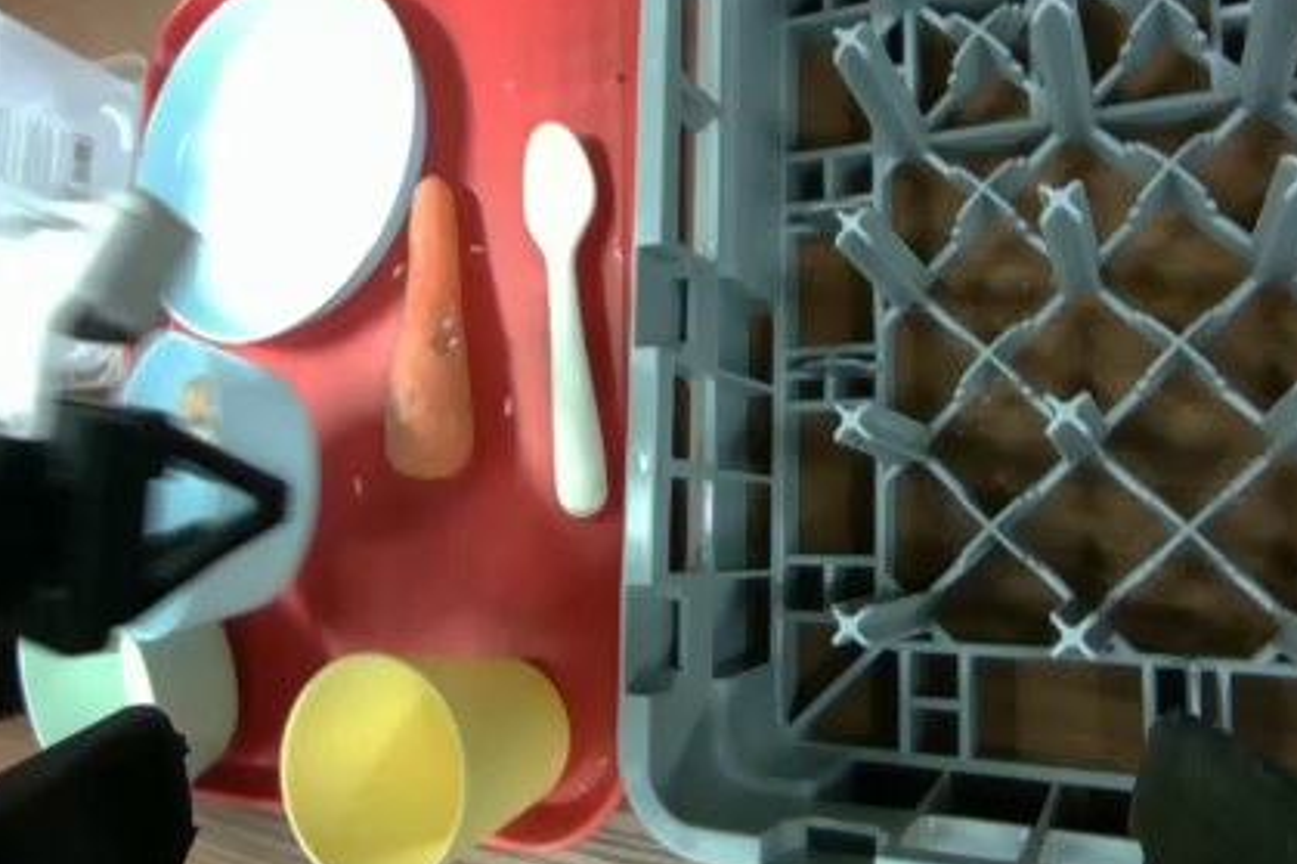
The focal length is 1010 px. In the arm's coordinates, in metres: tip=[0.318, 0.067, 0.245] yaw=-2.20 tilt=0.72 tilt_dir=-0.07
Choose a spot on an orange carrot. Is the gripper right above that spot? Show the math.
Orange carrot: at (428, 329)
Spot straight below the gripper: (993, 619)
Gap right in the picture: about -0.212 m
Gap up in the picture: about 0.108 m
Picture right, in the arm's axes = (cos(yaw), sin(yaw)) = (cos(-2.20), sin(-2.20)) = (-0.589, -0.808)
Picture up, in the arm's axes = (-sin(yaw), cos(yaw)) = (0.808, -0.589)
Move = gap right * picture right + gap up * picture up = -0.212 * (-0.589, -0.808) + 0.108 * (0.808, -0.589) = (0.212, 0.108) m
New position = tip + move = (0.318, 0.067) + (0.212, 0.108) = (0.530, 0.175) m
Length of the move = sqrt(0.212^2 + 0.108^2) = 0.238 m
Lined up (within 0.02 m)? 0.238 >= 0.02, so no
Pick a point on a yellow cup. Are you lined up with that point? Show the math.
Yellow cup: at (422, 760)
Spot straight below the gripper: (993, 619)
Gap right in the picture: about -0.204 m
Gap up in the picture: about -0.058 m
Picture right, in the arm's axes = (cos(yaw), sin(yaw)) = (cos(-2.20), sin(-2.20)) = (-0.589, -0.808)
Picture up, in the arm's axes = (-sin(yaw), cos(yaw)) = (0.808, -0.589)
Move = gap right * picture right + gap up * picture up = -0.204 * (-0.589, -0.808) + (-0.058) * (0.808, -0.589) = (0.073, 0.199) m
New position = tip + move = (0.318, 0.067) + (0.073, 0.199) = (0.391, 0.266) m
Length of the move = sqrt(0.073^2 + 0.199^2) = 0.212 m
Lined up (within 0.02 m)? 0.212 >= 0.02, so no
